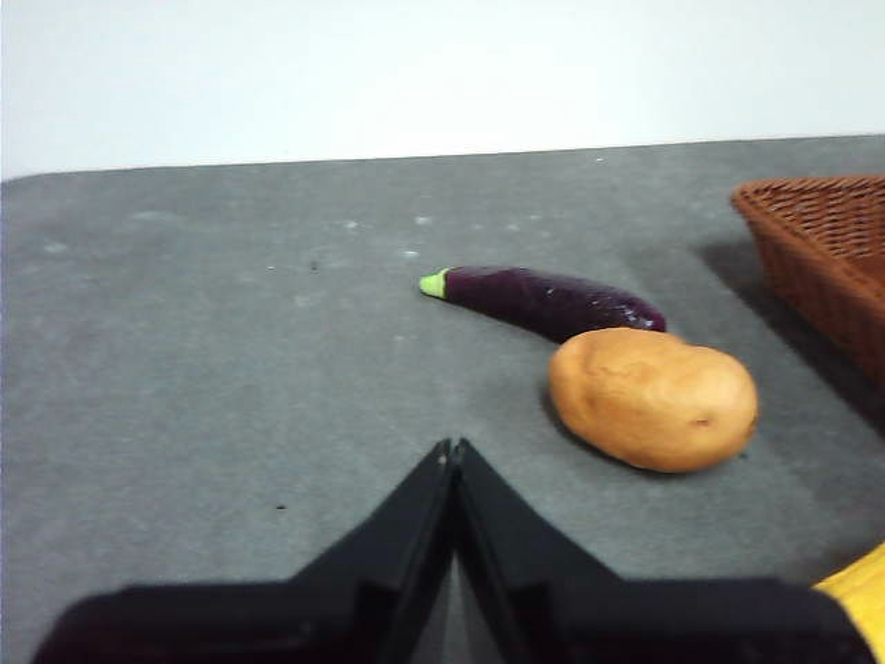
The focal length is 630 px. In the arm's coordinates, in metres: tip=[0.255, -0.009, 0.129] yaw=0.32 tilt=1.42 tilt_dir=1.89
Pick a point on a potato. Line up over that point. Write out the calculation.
Potato: pixel (653, 396)
Spot straight below the gripper: below the picture
Gap right in the picture ≈ 0.086 m
Gap up in the picture ≈ 0.120 m
Picture right, in the arm's axes = (cos(yaw), sin(yaw)) = (cos(0.32), sin(0.32)) = (0.949, 0.315)
Picture up, in the arm's axes = (-sin(yaw), cos(yaw)) = (-0.315, 0.949)
Move = gap right × picture right + gap up × picture up = 0.086 × (0.949, 0.315) + 0.120 × (-0.315, 0.949) = (0.044, 0.141) m
Target = tip + move = (0.255, -0.009) + (0.044, 0.141) = (0.299, 0.132) m
Distance to move = √(0.044² + 0.141²) = 0.148 m
Already lined up (within 0.02 m)? 0.148 ≥ 0.02, so no
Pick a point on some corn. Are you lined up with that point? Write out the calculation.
Corn: pixel (860, 594)
Spot straight below the gripper: below the picture
Gap right in the picture ≈ 0.131 m
Gap up in the picture ≈ 0.032 m
Picture right, in the arm's axes = (cos(yaw), sin(yaw)) = (cos(0.32), sin(0.32)) = (0.949, 0.315)
Picture up, in the arm's axes = (-sin(yaw), cos(yaw)) = (-0.315, 0.949)
Move = gap right × picture right + gap up × picture up = 0.131 × (0.949, 0.315) + 0.032 × (-0.315, 0.949) = (0.114, 0.072) m
Target = tip + move = (0.255, -0.009) + (0.114, 0.072) = (0.369, 0.063) m
Distance to move = √(0.114² + 0.072²) = 0.135 m
Lined up (within 0.02 m)? 0.135 ≥ 0.02, so no
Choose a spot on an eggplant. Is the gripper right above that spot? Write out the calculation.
Eggplant: pixel (542, 299)
Spot straight below the gripper: below the picture
Gap right in the picture ≈ 0.056 m
Gap up in the picture ≈ 0.246 m
Picture right, in the arm's axes = (cos(yaw), sin(yaw)) = (cos(0.32), sin(0.32)) = (0.949, 0.315)
Picture up, in the arm's axes = (-sin(yaw), cos(yaw)) = (-0.315, 0.949)
Move = gap right × picture right + gap up × picture up = 0.056 × (0.949, 0.315) + 0.246 × (-0.315, 0.949) = (-0.024, 0.251) m
Target = tip + move = (0.255, -0.009) + (-0.024, 0.251) = (0.231, 0.242) m
Distance to move = √((-0.024)² + 0.251²) = 0.252 m
Lined up (within 0.02 m)? 0.252 ≥ 0.02, so no
